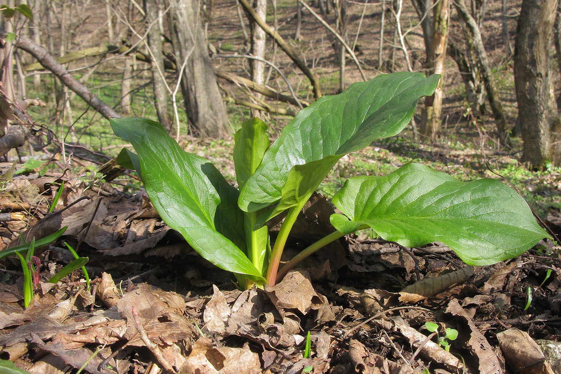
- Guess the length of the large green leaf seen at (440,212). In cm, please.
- My estimate is 16.3 cm.
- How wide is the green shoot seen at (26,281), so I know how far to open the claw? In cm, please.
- It measures about 0.7 cm.
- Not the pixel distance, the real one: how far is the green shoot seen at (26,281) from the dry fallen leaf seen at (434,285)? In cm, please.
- Estimated: 33.4 cm.
